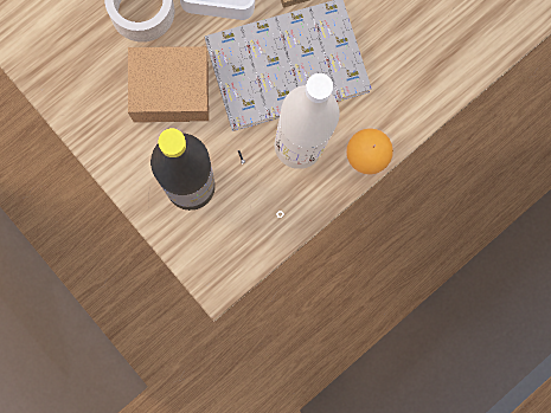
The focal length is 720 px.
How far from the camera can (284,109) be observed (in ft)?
3.047

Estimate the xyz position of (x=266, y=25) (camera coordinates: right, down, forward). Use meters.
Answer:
(-0.015, -0.281, 1.128)

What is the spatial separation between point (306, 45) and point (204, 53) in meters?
0.163

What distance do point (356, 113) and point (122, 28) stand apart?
38.1cm

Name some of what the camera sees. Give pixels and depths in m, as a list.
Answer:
- book (284,60): 1.122 m
- bottle (306,122): 0.903 m

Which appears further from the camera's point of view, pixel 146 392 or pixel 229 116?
pixel 146 392

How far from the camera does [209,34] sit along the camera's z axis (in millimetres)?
1123

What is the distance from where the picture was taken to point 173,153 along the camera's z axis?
808 mm

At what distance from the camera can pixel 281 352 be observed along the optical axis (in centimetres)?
184.3

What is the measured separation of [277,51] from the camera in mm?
1123

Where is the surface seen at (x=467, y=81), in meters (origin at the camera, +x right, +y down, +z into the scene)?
(0.301, -0.197, 1.151)

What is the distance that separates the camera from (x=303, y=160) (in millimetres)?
1054

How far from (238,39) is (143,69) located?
0.519ft

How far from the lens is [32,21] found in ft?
3.714

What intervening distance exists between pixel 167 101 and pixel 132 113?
55 mm

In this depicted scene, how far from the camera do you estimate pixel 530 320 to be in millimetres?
1086
